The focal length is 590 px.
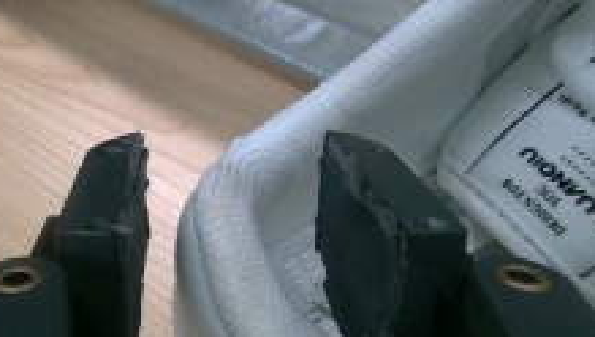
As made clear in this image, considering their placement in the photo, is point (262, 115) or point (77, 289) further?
point (262, 115)

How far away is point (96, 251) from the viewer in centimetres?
7.1

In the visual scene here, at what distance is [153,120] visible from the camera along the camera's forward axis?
0.218 metres

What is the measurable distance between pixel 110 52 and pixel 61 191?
64mm

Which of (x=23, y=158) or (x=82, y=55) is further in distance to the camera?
(x=82, y=55)

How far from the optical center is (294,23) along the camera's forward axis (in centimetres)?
23.0

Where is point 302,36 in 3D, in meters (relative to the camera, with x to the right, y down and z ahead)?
(0.001, -0.050, 0.226)

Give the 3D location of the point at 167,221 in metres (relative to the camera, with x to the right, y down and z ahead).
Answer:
(-0.045, 0.018, 0.199)

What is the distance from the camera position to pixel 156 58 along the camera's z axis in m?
0.232

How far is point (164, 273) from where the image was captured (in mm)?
191

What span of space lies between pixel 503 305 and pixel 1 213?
0.608 feet

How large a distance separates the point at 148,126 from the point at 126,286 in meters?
0.151

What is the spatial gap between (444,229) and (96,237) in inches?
1.70

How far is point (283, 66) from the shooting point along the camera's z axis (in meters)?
0.222

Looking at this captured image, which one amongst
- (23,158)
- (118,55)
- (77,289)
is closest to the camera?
(77,289)

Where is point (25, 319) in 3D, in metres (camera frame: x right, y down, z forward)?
(-0.029, 0.017, 0.061)

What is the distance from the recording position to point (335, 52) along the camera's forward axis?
222 mm

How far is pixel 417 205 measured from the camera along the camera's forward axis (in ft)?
0.271

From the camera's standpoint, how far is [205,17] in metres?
0.232

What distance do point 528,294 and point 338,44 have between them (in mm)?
162

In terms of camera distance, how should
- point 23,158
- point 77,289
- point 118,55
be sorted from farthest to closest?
point 118,55 > point 23,158 > point 77,289

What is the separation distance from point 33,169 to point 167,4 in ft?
0.284
